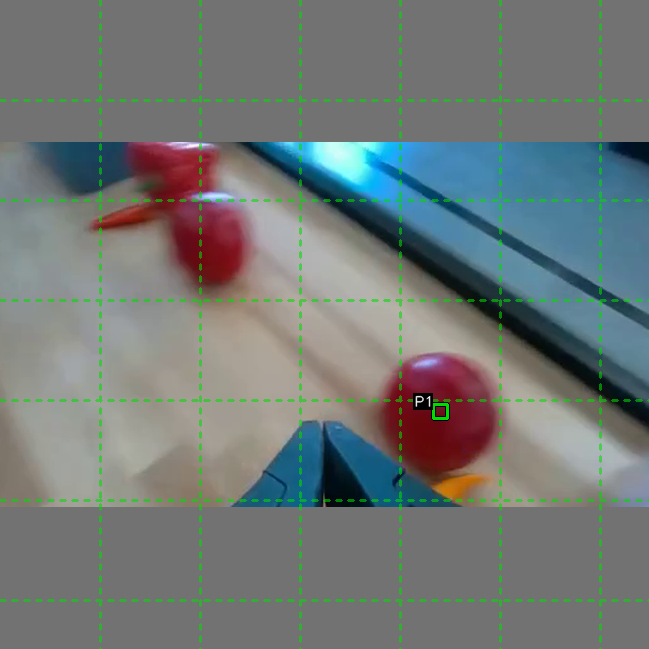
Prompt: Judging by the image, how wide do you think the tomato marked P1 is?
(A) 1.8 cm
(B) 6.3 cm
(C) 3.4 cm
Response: (B) 6.3 cm

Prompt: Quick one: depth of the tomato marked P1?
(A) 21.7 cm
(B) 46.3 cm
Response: (A) 21.7 cm

